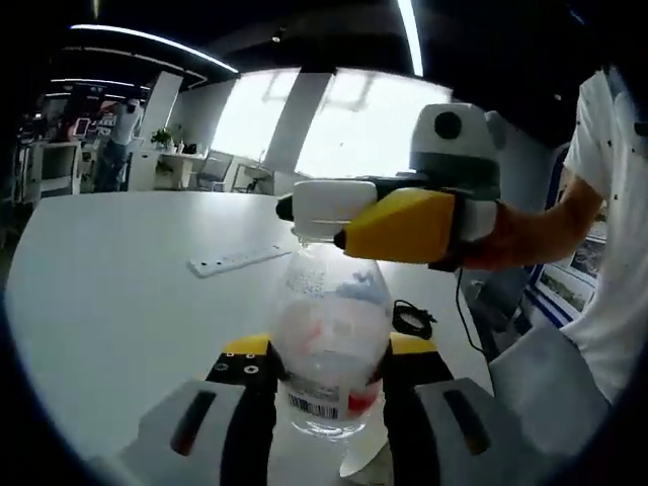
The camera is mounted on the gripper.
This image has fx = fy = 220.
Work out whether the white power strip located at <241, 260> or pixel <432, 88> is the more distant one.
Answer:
My answer is pixel <432, 88>.
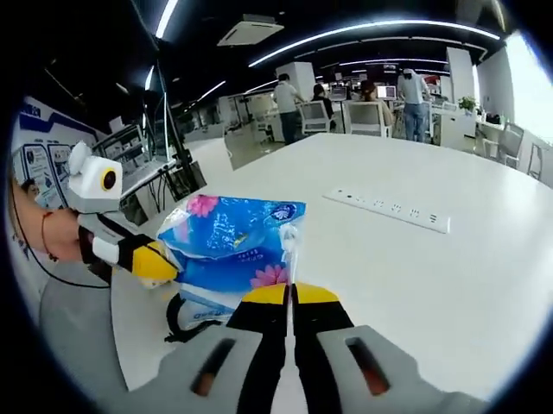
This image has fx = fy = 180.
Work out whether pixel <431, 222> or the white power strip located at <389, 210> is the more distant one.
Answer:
My answer is the white power strip located at <389, 210>.
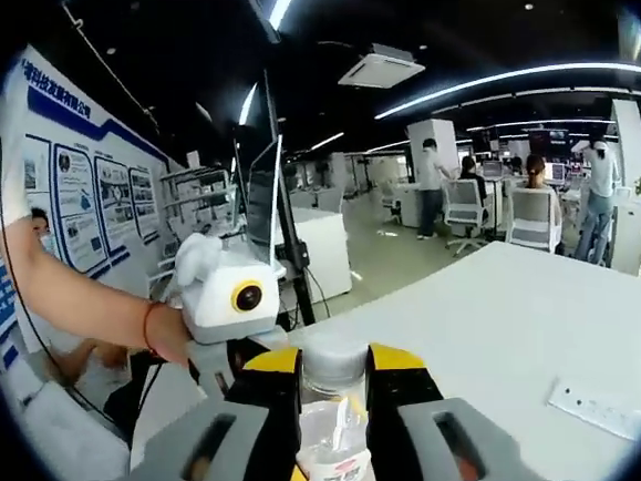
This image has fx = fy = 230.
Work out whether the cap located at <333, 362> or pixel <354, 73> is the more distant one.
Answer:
My answer is pixel <354, 73>.
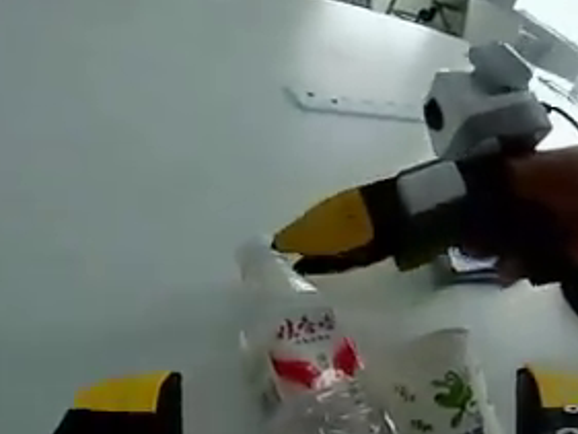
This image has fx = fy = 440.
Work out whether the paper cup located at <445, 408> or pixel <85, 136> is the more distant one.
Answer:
My answer is pixel <85, 136>.
